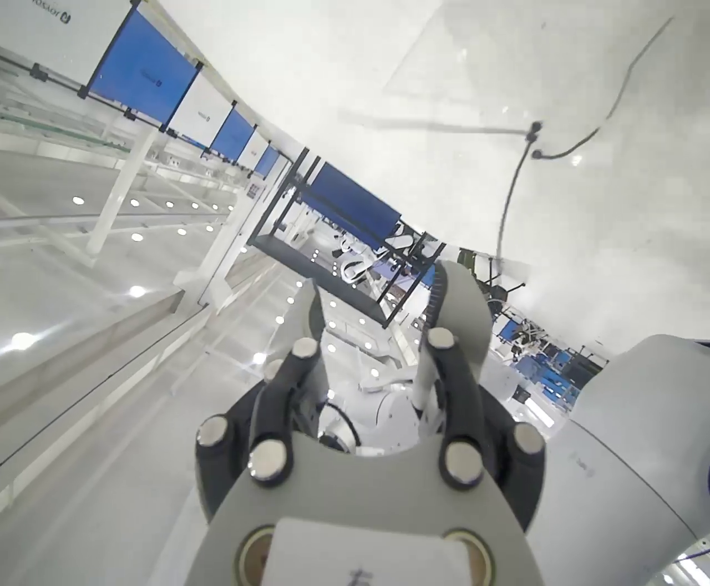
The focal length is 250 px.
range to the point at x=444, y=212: 0.355 meters
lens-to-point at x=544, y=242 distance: 0.227 meters
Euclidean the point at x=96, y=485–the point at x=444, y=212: 3.449 meters
